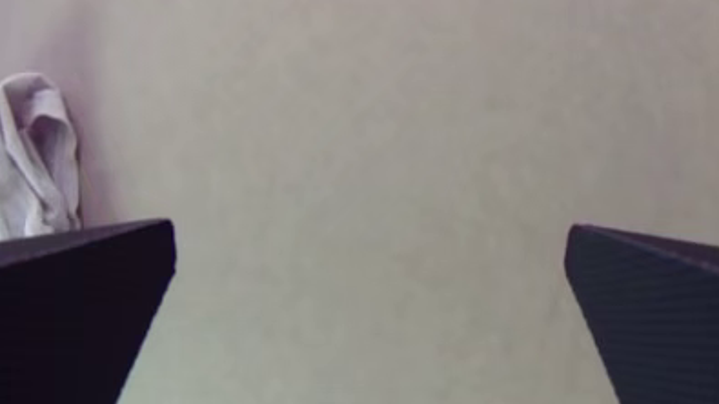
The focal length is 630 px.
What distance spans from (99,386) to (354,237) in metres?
0.189

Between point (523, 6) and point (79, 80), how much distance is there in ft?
0.827

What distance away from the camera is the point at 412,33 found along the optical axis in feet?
0.852

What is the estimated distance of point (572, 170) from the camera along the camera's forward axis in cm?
23.5

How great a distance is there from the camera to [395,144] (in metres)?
0.262

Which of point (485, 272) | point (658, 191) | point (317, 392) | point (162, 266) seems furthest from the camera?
point (317, 392)

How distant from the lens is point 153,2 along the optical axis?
31.6 cm

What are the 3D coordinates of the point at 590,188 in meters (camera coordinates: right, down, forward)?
(0.089, -0.003, 0.232)

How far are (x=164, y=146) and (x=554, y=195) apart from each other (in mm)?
192

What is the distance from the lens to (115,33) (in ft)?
1.074

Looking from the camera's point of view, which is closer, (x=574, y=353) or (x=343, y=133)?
(x=574, y=353)

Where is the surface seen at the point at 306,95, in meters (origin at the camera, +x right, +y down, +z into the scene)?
(-0.024, -0.048, 0.279)

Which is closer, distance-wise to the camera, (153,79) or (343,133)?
(343,133)

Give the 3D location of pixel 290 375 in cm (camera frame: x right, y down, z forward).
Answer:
(-3.2, 8.1, 28.1)

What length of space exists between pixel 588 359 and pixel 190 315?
0.186 metres

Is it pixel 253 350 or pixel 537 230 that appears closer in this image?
pixel 537 230

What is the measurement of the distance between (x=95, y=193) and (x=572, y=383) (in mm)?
261

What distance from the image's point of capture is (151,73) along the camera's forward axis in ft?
1.033

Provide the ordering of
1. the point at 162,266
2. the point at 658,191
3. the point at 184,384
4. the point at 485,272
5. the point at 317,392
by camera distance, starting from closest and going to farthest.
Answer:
the point at 162,266 → the point at 658,191 → the point at 485,272 → the point at 317,392 → the point at 184,384

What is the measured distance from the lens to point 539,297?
23.9 cm

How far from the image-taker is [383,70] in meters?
0.265

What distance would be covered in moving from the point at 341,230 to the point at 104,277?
0.189 m

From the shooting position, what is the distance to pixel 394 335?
0.862 feet
